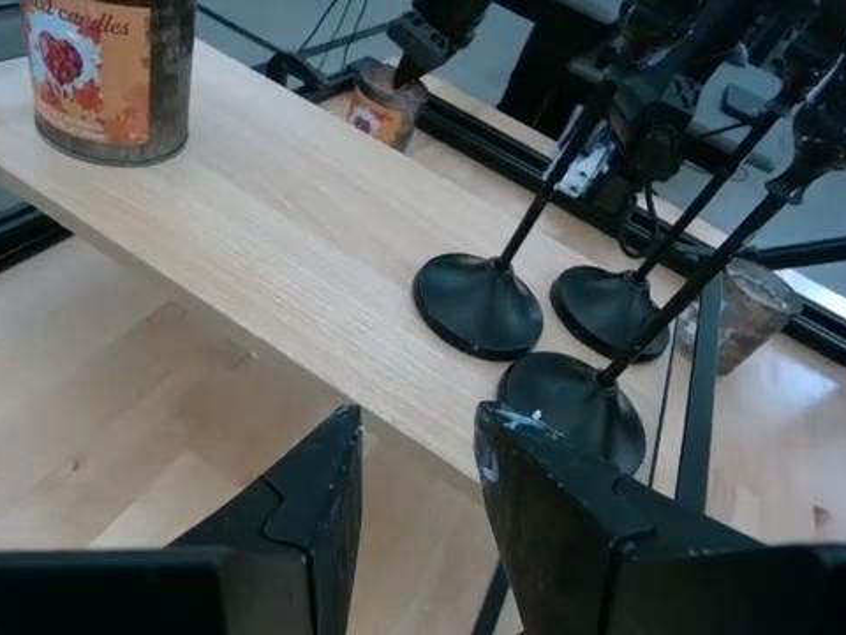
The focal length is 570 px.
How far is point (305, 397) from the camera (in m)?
0.40
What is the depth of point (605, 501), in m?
0.07
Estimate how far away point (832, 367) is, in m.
0.64
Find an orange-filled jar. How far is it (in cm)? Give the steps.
Pixel: (108, 46)
Opposite edges: (32, 82), (189, 82)
Span in pixels = 189 - 32 = 157 px
Physical span ~ 6.9 cm
Distance = focal length * physical span / span in pixels = 570 * 6.9 / 157 = 25.1 cm
